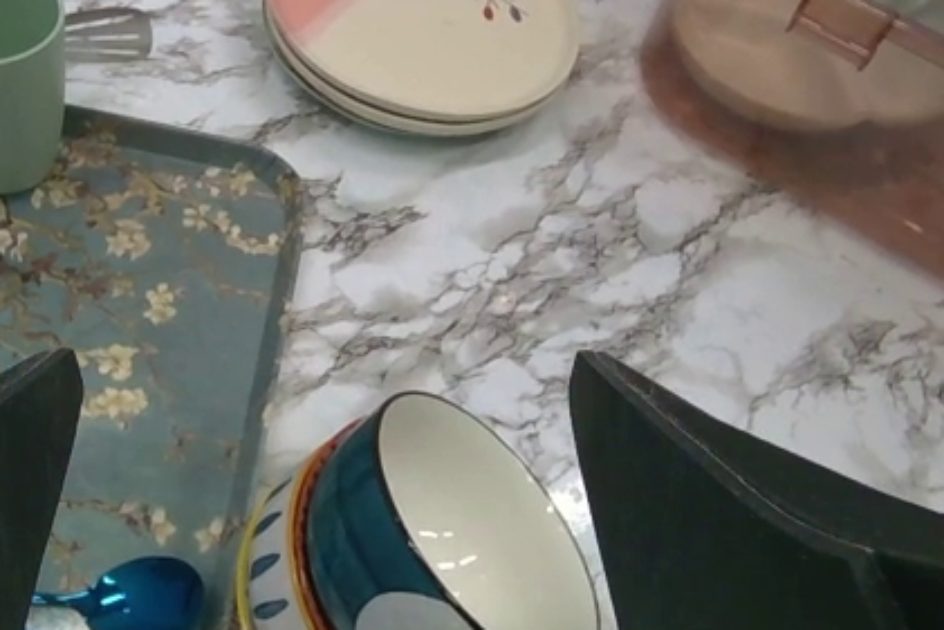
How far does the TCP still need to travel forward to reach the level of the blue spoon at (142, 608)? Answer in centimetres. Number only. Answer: 4
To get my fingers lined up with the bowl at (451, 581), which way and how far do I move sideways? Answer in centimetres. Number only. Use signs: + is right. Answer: 3
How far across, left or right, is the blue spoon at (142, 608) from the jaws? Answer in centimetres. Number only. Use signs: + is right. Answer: -8
